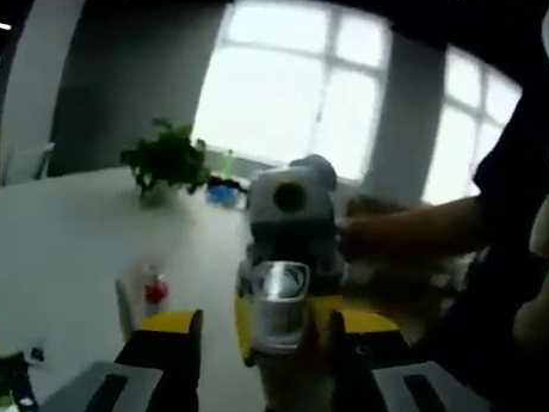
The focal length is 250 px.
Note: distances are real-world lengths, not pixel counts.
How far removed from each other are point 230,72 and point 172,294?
2.388 meters

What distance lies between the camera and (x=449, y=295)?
1.990 metres

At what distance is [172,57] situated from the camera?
2.289 meters

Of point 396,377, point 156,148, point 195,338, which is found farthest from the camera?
point 156,148

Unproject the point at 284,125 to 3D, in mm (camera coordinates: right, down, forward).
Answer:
(102, -772, 2376)

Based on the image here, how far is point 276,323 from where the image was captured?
0.365 ft

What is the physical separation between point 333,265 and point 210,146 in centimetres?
249.3

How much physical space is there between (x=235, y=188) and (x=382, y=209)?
1639mm

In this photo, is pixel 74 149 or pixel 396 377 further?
pixel 74 149

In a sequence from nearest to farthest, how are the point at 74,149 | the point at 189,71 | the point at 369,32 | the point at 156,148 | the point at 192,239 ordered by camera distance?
the point at 192,239, the point at 156,148, the point at 369,32, the point at 189,71, the point at 74,149

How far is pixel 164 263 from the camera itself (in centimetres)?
59.2

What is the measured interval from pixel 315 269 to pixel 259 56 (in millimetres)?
2562

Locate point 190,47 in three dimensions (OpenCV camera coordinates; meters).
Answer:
(-0.896, -1.713, 2.247)

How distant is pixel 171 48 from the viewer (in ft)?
7.423

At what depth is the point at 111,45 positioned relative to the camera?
7.477 ft

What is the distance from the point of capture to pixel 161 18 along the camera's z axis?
2173mm

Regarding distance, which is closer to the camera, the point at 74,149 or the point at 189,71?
the point at 189,71

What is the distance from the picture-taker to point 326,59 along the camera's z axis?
2.165 m

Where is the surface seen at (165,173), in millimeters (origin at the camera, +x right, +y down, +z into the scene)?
(-425, -124, 920)

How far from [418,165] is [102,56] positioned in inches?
157.88

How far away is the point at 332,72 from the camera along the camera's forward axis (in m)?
2.192

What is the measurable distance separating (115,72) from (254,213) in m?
3.313

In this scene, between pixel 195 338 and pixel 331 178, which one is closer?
pixel 195 338
